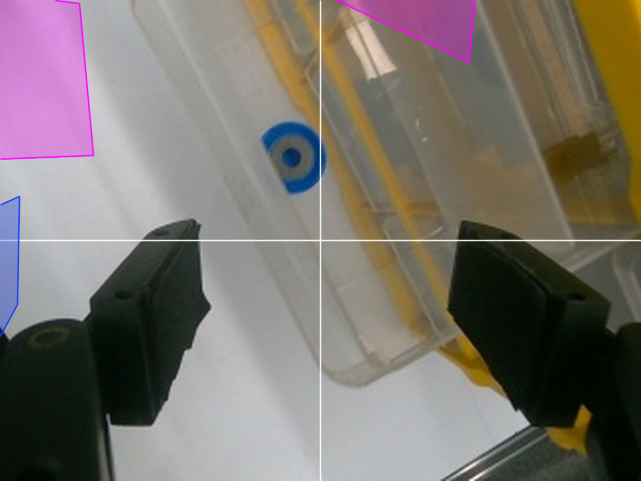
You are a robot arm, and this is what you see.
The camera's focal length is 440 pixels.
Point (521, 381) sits 8.5 centimetres from the camera.
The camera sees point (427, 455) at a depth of 46.2 centimetres.
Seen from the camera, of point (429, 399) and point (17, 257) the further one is point (429, 399).
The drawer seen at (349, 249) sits 41.9 centimetres from the camera.
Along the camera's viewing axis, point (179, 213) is 38.2 centimetres out.
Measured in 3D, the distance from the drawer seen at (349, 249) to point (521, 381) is 33.5 centimetres.
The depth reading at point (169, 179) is 37.7 centimetres.
